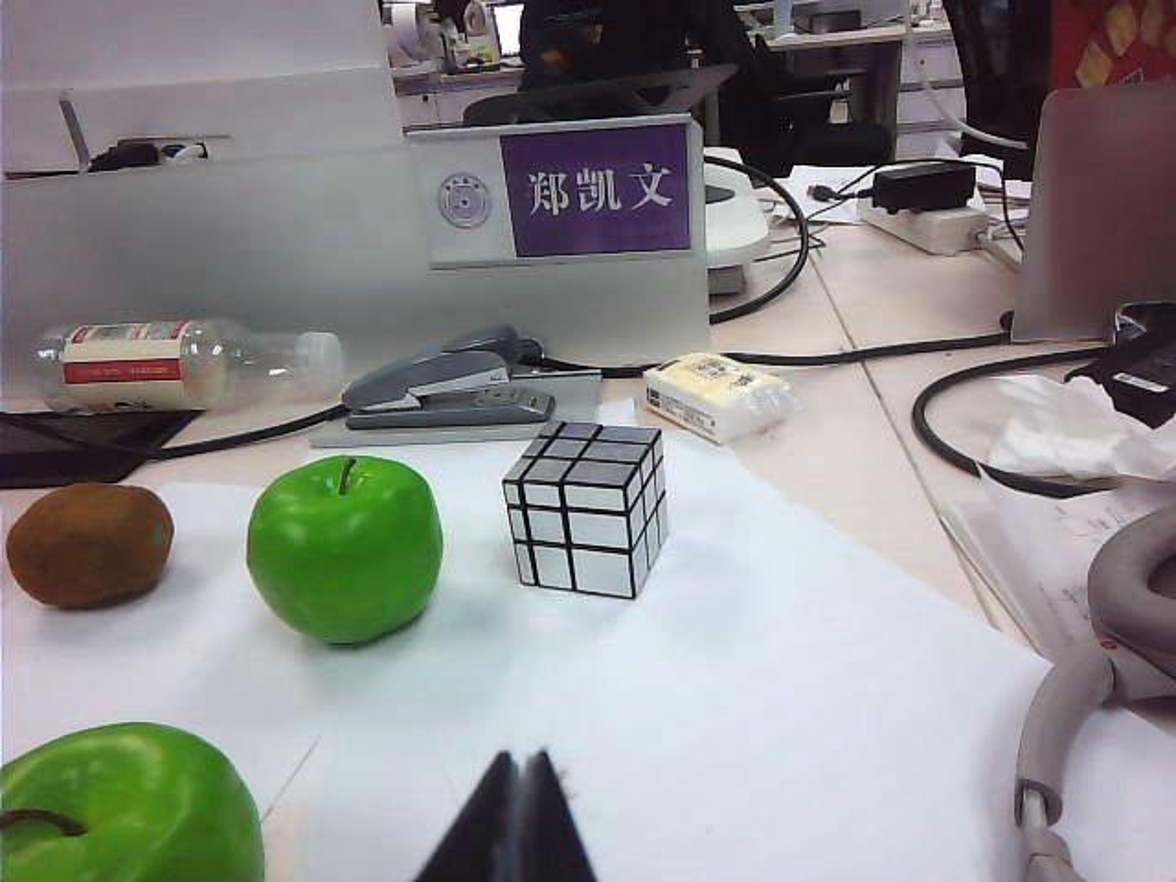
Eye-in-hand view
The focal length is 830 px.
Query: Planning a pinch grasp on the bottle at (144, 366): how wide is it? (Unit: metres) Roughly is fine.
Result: 0.06
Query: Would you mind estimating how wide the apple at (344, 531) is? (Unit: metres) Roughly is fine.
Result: 0.08
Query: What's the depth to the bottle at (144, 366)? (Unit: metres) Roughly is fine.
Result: 0.57
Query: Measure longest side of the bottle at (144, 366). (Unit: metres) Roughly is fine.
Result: 0.21
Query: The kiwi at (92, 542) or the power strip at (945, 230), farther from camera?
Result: power strip
